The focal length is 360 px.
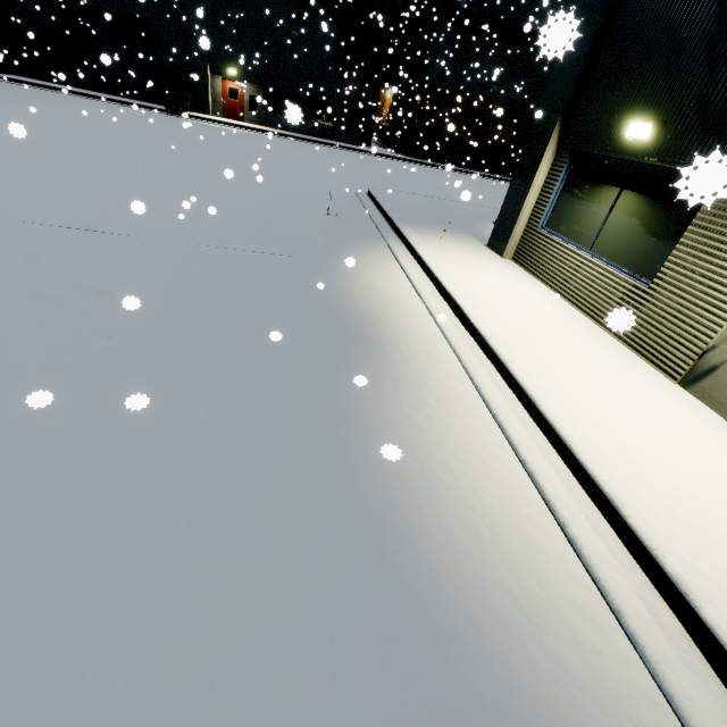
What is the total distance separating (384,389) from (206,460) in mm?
1961

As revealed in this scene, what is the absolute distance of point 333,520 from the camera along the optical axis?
8.75 feet

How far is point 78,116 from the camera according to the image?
16266 mm

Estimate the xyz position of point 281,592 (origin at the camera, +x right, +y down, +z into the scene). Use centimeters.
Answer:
(-50, 140, 222)

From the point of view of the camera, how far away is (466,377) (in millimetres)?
4582

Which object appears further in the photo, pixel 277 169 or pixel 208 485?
pixel 277 169

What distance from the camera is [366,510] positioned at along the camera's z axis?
9.14ft

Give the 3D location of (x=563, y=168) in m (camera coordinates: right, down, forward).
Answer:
(3.99, -3.88, 7.23)

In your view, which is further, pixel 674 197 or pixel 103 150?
pixel 103 150

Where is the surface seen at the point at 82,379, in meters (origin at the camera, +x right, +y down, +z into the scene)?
(-2.59, 0.15, 3.35)

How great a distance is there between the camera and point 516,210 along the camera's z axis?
831cm

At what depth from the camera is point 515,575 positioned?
102 inches

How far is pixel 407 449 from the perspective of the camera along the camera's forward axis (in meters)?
3.38

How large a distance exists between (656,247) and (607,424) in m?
3.38

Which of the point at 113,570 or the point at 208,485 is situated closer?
the point at 113,570

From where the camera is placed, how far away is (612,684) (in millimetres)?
2154

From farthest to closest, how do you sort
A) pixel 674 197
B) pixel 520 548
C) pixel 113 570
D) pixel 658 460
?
pixel 674 197 > pixel 658 460 > pixel 520 548 > pixel 113 570

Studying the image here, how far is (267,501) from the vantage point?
2689mm

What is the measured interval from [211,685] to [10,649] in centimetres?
100

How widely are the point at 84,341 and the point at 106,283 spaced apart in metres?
1.45

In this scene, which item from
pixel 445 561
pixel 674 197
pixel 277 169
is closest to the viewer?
pixel 445 561

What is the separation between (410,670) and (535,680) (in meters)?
0.74

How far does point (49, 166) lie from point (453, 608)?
12344mm
